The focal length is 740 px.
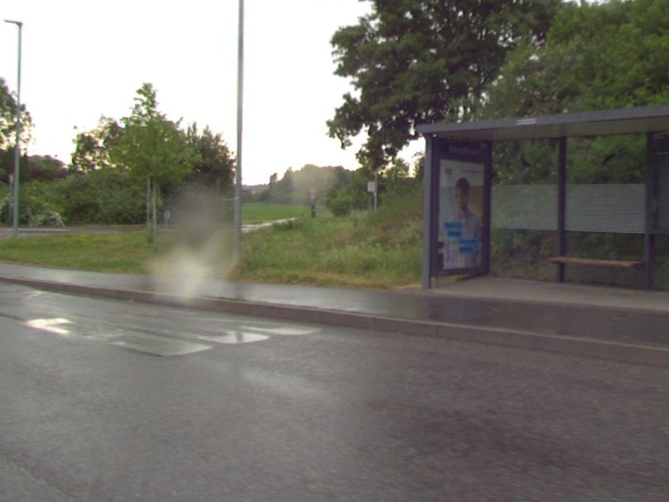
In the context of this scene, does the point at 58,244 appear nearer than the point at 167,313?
No

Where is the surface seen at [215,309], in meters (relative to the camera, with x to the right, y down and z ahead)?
(-1.72, 0.83, 11.31)

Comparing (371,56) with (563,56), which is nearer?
(563,56)

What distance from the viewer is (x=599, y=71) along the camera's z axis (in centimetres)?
1309

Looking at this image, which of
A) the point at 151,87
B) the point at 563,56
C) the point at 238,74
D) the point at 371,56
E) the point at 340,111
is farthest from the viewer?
the point at 151,87

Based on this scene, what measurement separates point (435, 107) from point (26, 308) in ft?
39.0

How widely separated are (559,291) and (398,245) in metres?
3.91

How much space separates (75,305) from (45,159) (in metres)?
55.9

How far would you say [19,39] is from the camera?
2865cm

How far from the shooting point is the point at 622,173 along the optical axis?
10.7m

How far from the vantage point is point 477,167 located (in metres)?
12.1

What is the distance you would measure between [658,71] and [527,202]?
321cm

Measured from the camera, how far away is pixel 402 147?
21.6m

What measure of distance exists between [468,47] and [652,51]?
24.5 ft

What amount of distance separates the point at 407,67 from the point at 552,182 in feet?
25.2

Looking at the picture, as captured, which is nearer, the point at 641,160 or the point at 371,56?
the point at 641,160

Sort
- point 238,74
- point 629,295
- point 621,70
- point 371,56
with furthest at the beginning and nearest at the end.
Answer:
point 371,56 > point 238,74 > point 621,70 > point 629,295

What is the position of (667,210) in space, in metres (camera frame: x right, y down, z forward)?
(4.75, -0.55, 10.08)

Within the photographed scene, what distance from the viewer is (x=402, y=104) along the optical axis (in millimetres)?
19843

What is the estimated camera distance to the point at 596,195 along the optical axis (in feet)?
36.4

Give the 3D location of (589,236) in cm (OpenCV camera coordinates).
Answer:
(408, -21, 1147)

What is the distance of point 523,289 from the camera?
10675 millimetres

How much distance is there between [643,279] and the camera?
10748 millimetres
